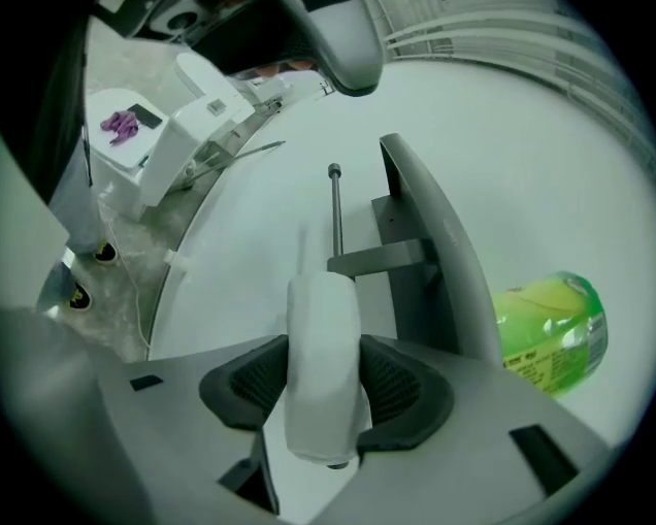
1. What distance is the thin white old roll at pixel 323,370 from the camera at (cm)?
around 7.5cm
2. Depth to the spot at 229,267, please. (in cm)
around 33.2cm
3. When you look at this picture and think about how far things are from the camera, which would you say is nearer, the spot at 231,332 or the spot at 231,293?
the spot at 231,332
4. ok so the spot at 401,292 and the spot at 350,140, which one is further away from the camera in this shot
the spot at 350,140
